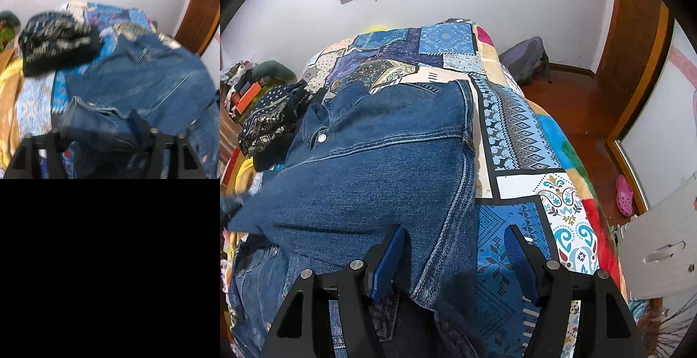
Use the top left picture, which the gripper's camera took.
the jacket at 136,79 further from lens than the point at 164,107 yes
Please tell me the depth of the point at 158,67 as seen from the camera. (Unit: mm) 229 mm
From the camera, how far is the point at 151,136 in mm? 73 mm
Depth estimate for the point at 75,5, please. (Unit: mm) 407 mm
